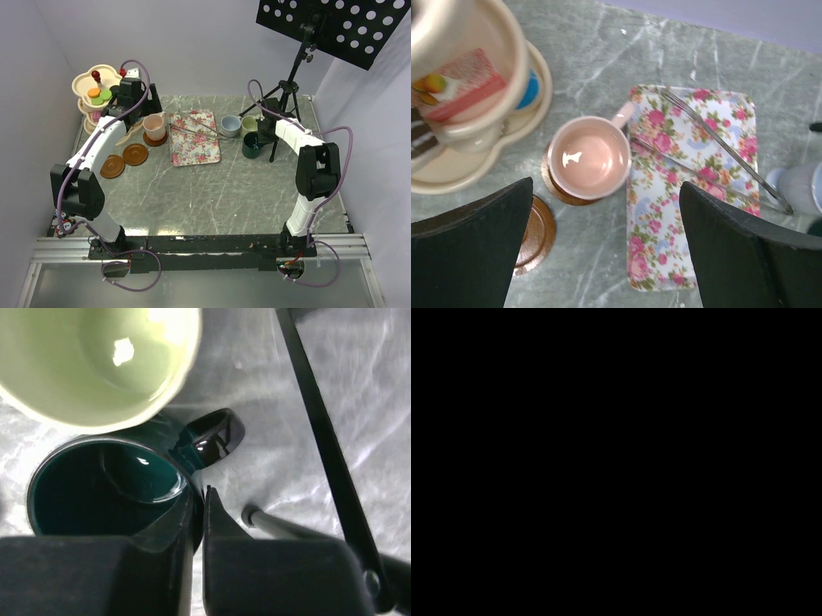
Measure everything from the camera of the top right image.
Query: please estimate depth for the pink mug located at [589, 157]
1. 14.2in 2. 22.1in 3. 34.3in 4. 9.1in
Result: 1
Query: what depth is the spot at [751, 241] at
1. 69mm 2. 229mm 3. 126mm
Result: 1
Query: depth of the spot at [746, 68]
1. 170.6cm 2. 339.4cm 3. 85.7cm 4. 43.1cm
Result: 4
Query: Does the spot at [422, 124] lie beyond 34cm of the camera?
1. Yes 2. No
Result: 2
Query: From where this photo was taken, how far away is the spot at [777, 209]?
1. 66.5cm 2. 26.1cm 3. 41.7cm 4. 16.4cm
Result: 3
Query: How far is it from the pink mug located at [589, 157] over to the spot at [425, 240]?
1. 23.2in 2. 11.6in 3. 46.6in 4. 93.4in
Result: 2
